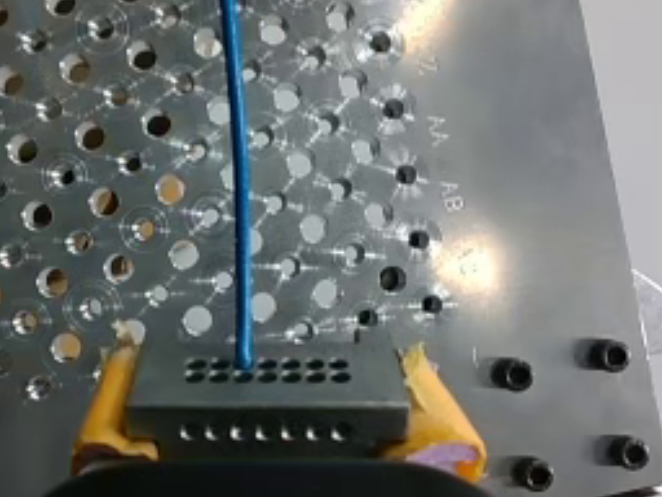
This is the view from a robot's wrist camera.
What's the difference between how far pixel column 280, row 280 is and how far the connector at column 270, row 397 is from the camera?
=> 12.2 centimeters, approximately.
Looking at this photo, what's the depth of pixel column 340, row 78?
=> Maybe 23.6 centimeters.
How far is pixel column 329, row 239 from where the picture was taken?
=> The depth is 23.5 centimeters.
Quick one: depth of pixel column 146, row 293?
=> Roughly 22.7 centimeters.
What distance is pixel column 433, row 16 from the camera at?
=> Estimated at 24.0 centimeters.
